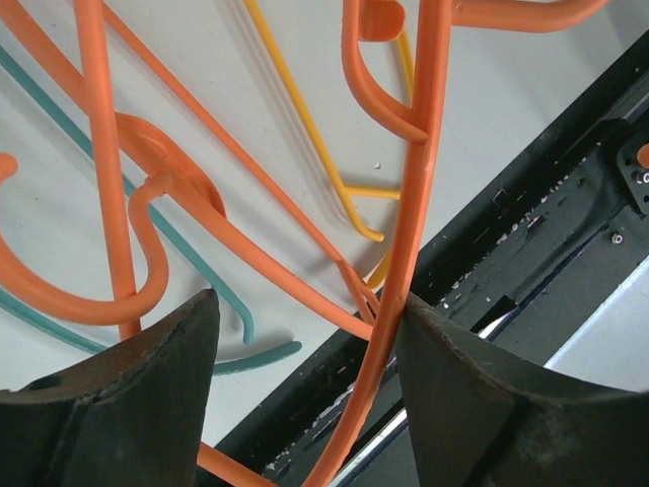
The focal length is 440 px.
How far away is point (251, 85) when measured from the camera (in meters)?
0.269

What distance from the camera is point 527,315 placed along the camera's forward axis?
36.4 centimetres

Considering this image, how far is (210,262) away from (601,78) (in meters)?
0.341

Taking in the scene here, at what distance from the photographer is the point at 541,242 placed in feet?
1.175

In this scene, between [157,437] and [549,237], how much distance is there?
35.1 centimetres

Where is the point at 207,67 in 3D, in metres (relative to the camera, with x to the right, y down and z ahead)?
(-0.071, -0.106, 0.260)

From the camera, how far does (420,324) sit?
0.112 meters

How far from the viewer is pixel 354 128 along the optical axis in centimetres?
29.5

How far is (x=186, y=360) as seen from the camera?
10.7 cm

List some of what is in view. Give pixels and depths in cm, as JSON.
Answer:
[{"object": "orange bar", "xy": [406, 255], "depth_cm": 12.3}]

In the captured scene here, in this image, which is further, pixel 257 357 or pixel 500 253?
pixel 500 253

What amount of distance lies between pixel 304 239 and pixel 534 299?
20.3cm

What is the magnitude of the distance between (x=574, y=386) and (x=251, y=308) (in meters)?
0.242

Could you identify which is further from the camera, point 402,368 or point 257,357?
point 257,357

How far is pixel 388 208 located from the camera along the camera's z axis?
1.030 ft

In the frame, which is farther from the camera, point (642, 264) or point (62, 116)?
point (642, 264)

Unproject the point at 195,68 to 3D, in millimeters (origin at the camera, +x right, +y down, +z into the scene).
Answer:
(-77, -104, 257)

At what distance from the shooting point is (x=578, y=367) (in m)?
0.395
